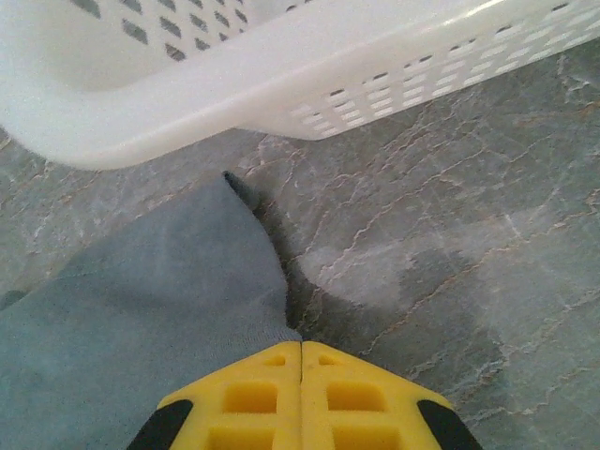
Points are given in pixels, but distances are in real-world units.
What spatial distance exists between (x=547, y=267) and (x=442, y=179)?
1.87 inches

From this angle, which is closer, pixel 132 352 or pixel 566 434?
pixel 566 434

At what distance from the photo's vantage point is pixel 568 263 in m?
0.12

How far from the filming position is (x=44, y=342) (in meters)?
0.19

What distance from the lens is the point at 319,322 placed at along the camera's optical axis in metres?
0.15

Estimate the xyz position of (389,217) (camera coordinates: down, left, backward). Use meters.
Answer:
(-0.002, -0.034, -0.147)

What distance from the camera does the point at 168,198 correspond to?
18.4 cm

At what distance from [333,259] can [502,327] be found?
0.217 ft

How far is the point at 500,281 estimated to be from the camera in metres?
0.13

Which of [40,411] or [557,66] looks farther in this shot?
[40,411]

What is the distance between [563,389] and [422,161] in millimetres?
92

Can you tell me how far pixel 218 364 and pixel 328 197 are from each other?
8.6cm

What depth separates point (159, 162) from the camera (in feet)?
0.62

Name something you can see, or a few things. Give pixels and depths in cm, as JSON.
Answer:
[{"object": "t-shirt", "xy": [141, 309], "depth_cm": 17.8}]

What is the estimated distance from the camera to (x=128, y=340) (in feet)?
0.58

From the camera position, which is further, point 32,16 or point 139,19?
point 139,19

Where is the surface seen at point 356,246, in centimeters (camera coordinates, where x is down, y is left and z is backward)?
(1.0, -2.2, -14.9)

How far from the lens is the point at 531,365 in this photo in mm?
125
